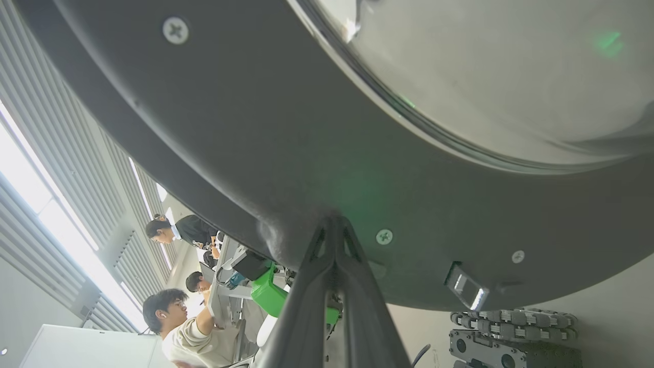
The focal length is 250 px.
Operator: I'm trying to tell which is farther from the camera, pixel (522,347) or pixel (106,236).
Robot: pixel (106,236)
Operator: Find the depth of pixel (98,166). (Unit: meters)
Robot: 2.4
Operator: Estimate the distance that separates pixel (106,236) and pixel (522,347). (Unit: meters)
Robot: 3.5
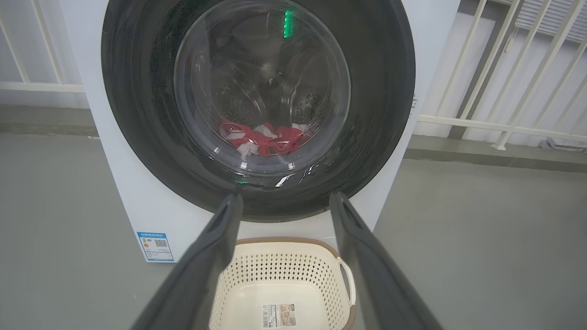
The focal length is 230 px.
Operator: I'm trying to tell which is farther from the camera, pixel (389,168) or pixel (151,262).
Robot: pixel (151,262)
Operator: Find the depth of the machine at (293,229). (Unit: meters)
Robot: 0.6
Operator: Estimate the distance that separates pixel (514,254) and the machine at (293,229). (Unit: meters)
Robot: 0.9
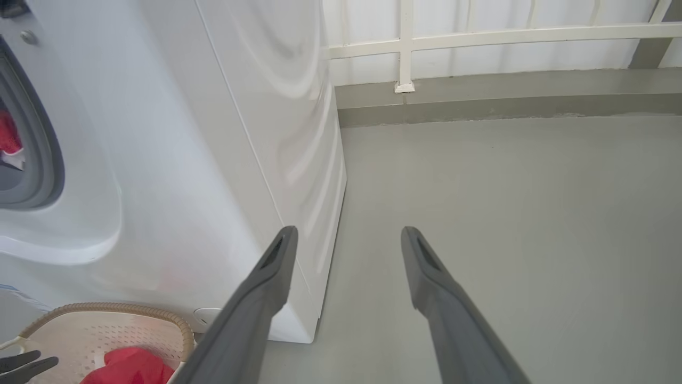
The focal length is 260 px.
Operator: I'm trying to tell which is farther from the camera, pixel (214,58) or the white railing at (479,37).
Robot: white railing at (479,37)
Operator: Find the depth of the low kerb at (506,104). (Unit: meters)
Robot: 0.9
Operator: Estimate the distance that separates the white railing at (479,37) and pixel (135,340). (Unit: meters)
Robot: 1.3
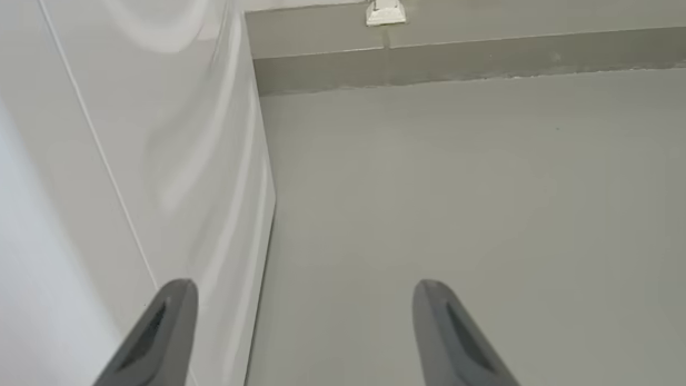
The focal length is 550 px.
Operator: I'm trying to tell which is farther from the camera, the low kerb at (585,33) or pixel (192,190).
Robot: low kerb at (585,33)
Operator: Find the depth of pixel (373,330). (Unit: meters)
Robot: 0.6
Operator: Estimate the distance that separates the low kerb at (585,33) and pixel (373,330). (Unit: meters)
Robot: 0.7
